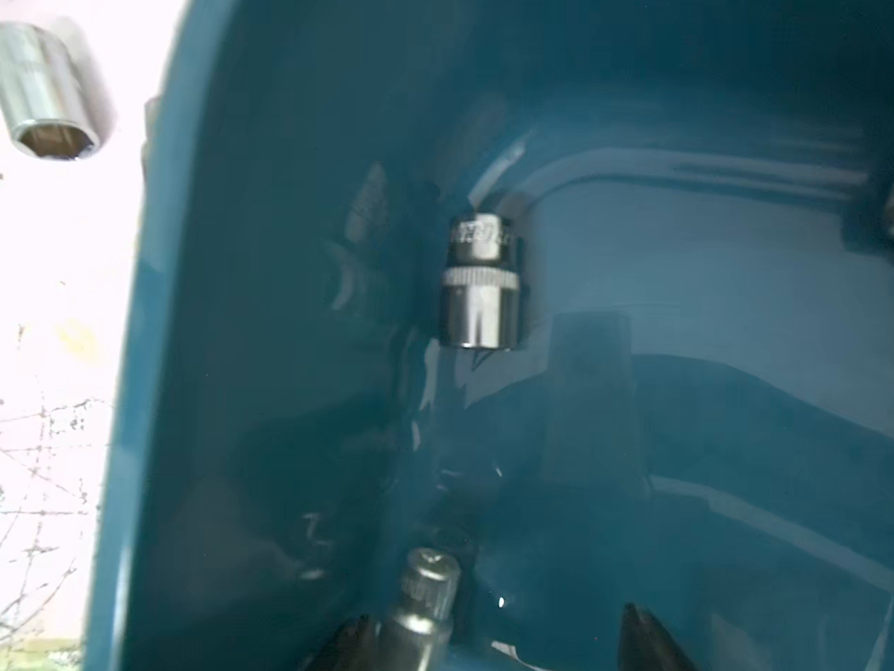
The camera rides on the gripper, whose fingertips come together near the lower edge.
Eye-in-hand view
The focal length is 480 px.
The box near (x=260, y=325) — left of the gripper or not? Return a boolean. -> True
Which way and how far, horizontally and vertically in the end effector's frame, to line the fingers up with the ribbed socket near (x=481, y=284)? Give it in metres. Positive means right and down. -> [-0.003, -0.060]
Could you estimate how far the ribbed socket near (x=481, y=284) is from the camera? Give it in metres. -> 0.096
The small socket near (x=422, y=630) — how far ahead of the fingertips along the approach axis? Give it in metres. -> 0.007
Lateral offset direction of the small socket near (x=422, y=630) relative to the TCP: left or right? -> left
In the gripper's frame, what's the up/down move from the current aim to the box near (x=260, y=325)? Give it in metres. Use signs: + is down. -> -0.062
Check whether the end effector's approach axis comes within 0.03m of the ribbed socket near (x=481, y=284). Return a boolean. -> False
